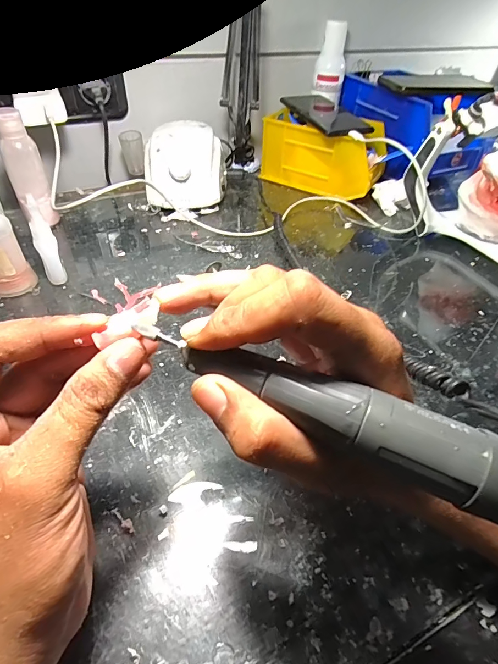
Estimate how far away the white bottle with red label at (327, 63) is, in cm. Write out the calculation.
Endpoints: (339, 20), (324, 97)
True size ≈ 12.2 cm
Apparent size = √((339 − 324)² + (97 − 20)²) = 78 px
Focal length ≈ 380 px
Depth = focal length × true size / apparent size = 380 × 12.2 / 78 = 59.4 cm
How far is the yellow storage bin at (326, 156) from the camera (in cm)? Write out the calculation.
Endpoints: (262, 120), (382, 173)
True size ≈ 20.0 cm
Apparent size = √((382 − 262)² + (173 − 120)²) = 131 px
Depth = focal length × true size / apparent size = 380 × 20.0 / 131 = 58.0 cm
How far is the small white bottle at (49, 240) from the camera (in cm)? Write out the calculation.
Endpoints: (26, 195), (63, 285)
True size ≈ 9.3 cm
Apparent size = √((63 − 26)² + (285 − 195)²) = 97 px
Depth = focal length × true size / apparent size = 380 × 9.3 / 97 = 36.4 cm
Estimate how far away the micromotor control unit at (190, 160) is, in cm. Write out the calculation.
Endpoints: (185, 120), (185, 210)
True size ≈ 12.5 cm
Apparent size = 210 − 120 = 90 px
Depth = focal length × true size / apparent size = 380 × 12.5 / 90 = 52.8 cm
